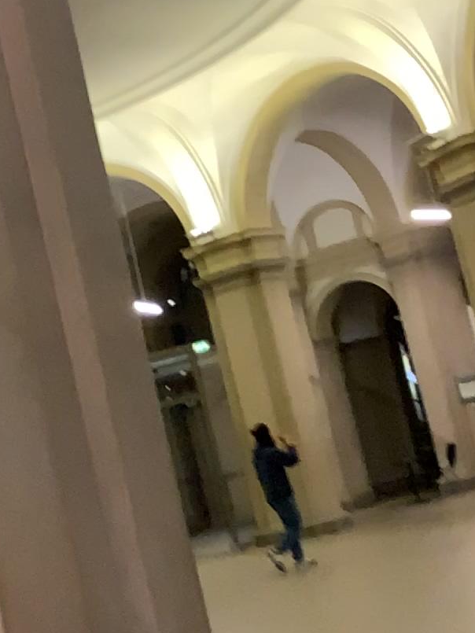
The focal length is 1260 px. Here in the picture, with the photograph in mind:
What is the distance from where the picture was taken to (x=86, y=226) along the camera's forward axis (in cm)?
435

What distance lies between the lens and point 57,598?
3354mm

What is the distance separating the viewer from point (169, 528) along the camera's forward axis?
4.41 m

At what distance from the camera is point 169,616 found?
14.0ft

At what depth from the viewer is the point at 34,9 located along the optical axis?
14.3 ft

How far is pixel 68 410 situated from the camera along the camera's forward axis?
3.90m

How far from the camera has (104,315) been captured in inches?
169
